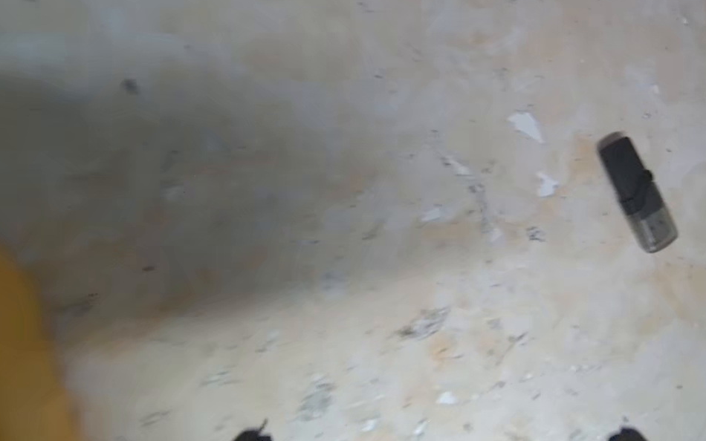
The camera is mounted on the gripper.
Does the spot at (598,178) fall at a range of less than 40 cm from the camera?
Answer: yes
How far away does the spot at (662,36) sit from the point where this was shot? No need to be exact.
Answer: 24 cm
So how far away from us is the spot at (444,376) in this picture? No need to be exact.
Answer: 22 cm
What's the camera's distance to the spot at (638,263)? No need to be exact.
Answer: 23 cm
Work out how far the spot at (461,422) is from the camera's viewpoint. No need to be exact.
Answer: 22 cm
